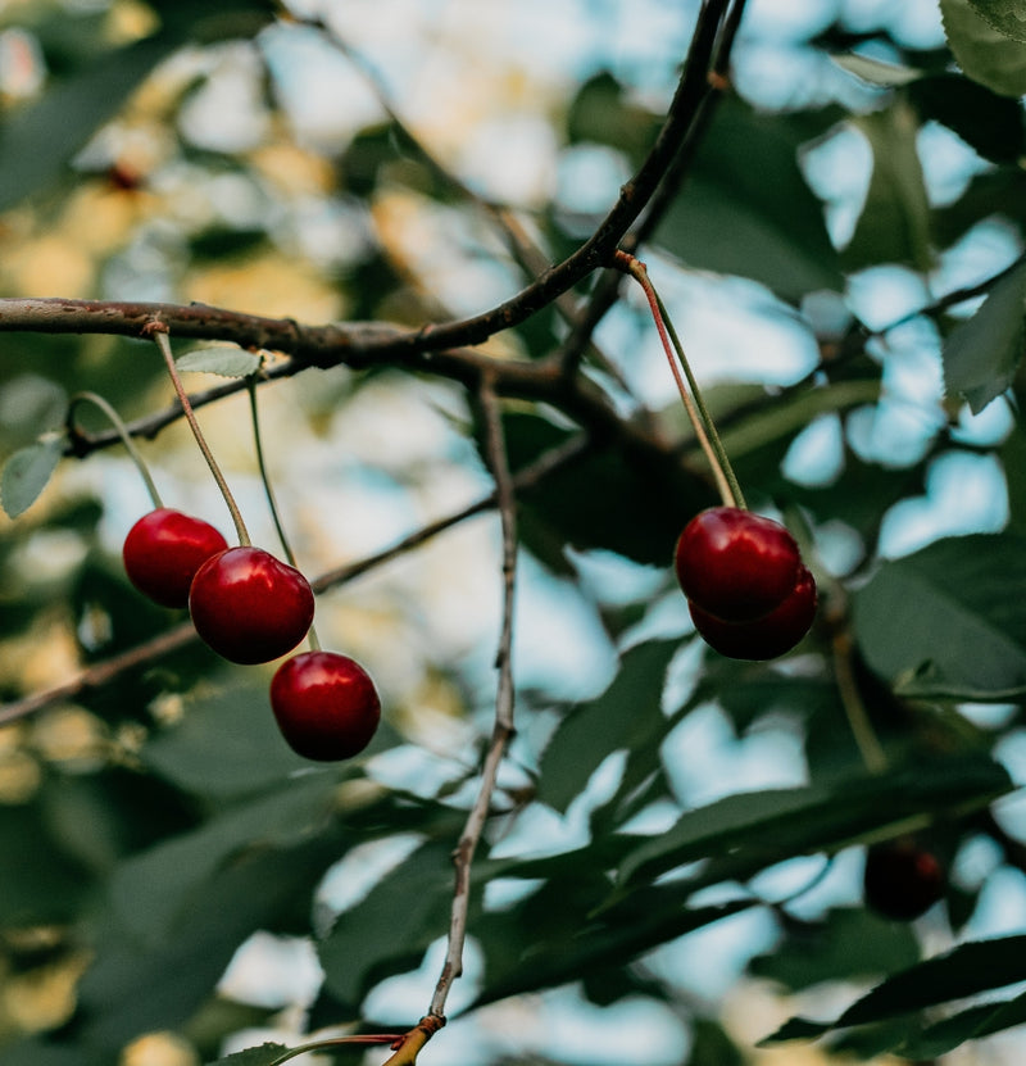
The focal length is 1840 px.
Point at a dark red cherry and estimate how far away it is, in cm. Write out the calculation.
Position in the image: (736, 563)
Endpoints: (676, 547), (797, 580)
Size in the image = sqrt((797 - 676)^2 + (580 - 547)^2) = 125 px
True size: about 1.9 cm
Depth = focal length * true size / size in the image = 1840 * 1.9 / 125 = 28.0 cm
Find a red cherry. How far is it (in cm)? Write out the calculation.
Position in the image: (763, 627)
Endpoints: (707, 643), (815, 608)
Size in the image = sqrt((815 - 707)^2 + (643 - 608)^2) = 114 px
True size: about 1.8 cm
Depth = focal length * true size / size in the image = 1840 * 1.8 / 114 = 29.1 cm
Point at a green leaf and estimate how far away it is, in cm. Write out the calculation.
Position in the image: (815, 816)
Endpoints: (622, 862), (1003, 774)
Size in the image = sqrt((1003 - 622)^2 + (862 - 774)^2) = 391 px
True size: about 6.9 cm
Depth = focal length * true size / size in the image = 1840 * 6.9 / 391 = 32.5 cm
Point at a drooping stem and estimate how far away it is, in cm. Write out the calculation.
Position in the image: (500, 702)
Endpoints: (444, 1015), (490, 384)
Size in the image = sqrt((490 - 444)^2 + (1015 - 384)^2) = 633 px
True size: about 10.4 cm
Depth = focal length * true size / size in the image = 1840 * 10.4 / 633 = 30.2 cm
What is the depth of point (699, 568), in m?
0.274
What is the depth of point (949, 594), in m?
0.345
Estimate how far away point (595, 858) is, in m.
0.332
